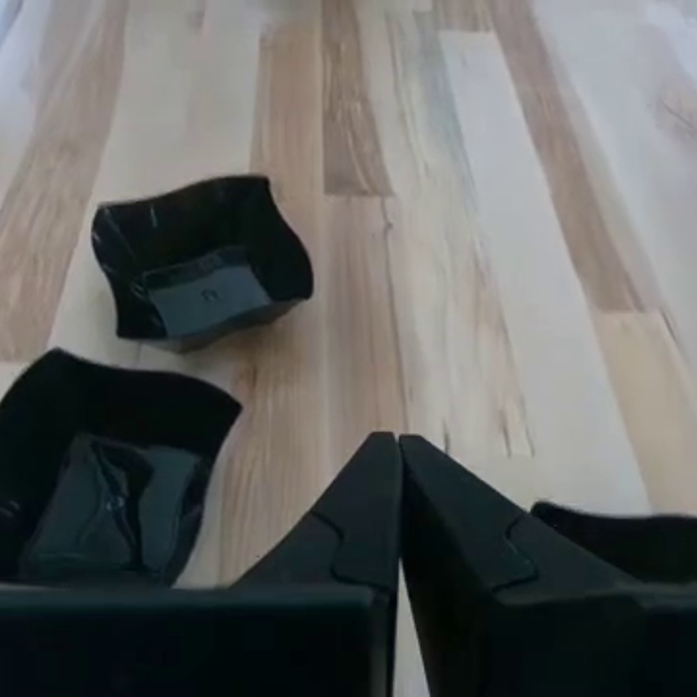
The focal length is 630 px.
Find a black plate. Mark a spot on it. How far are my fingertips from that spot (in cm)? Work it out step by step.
Where the fingertips would meet: at (396, 459), depth: about 10.9 cm
Black plate: at (202, 252), depth: about 32.4 cm
Ahead = object depth - fingertip depth = 32.4 - 10.9 = 21.5 cm
Right of the fingertips: about -8.0 cm
Down from the fingertips: about -7.0 cm
Distance = sqrt(ahead^2 + right^2 + down^2) = sqrt(21.5^2 + (-8.0)^2 + (-7.0)^2) = 24.0 cm
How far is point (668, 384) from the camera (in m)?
0.296
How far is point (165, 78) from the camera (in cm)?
41.7
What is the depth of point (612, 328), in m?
0.313
